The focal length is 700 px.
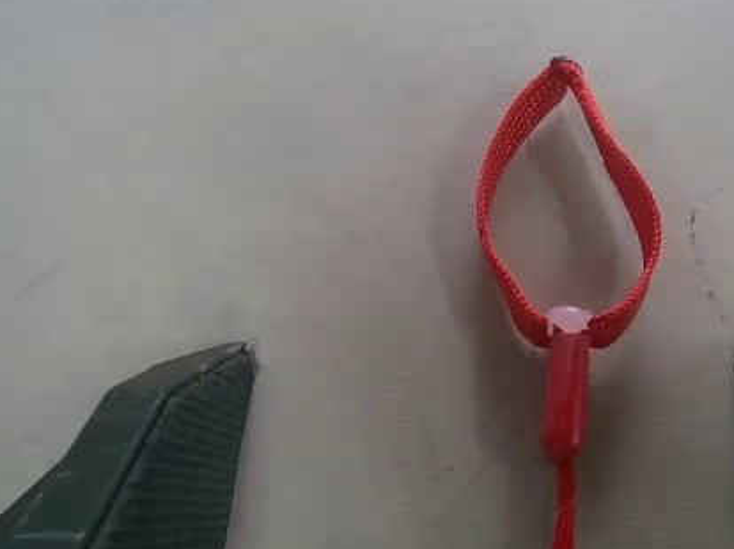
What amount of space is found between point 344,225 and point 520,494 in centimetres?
5.0

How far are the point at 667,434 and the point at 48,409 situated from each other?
8.9 centimetres

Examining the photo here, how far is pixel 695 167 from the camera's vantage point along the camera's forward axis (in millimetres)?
115

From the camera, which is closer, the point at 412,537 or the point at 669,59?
the point at 412,537

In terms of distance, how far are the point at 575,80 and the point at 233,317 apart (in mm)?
62

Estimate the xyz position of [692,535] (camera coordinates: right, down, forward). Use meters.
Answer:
(0.043, 0.035, 0.087)

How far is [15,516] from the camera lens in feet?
0.209

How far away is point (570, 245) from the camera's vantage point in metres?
0.110

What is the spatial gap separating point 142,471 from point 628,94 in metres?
0.099

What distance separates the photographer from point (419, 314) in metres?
0.107

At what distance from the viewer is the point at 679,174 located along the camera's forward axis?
0.114m

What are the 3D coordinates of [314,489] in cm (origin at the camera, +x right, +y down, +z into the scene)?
(-0.7, 3.0, 9.6)

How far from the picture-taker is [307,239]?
116mm

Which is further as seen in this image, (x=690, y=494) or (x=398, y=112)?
(x=398, y=112)

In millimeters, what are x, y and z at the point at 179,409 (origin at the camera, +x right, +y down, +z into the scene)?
(-20, 15, 77)

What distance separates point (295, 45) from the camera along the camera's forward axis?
0.435ft

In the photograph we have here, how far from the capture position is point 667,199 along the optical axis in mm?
111

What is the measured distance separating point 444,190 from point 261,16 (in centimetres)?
5.1

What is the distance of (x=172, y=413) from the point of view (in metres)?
0.075

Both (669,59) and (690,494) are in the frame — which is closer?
(690,494)
